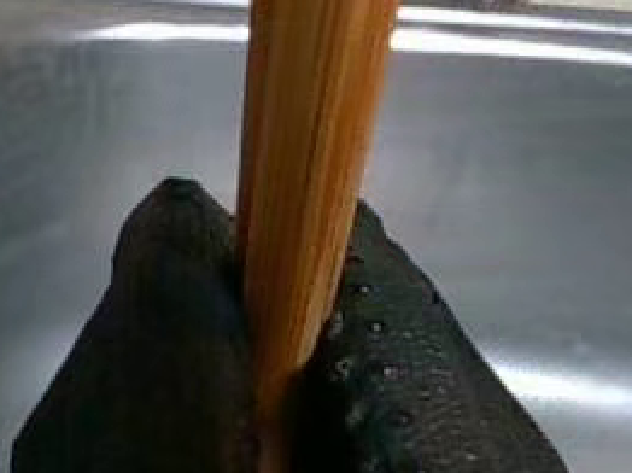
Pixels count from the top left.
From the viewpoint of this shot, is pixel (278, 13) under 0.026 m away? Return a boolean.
false

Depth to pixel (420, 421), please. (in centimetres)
approximately 6.6 cm

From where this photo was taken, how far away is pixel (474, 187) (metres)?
approximately 0.439 m

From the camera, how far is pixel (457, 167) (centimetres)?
approximately 43.3 cm

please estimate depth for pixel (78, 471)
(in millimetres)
approximately 60 mm

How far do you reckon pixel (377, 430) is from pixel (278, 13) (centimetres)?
approximately 2.8 cm

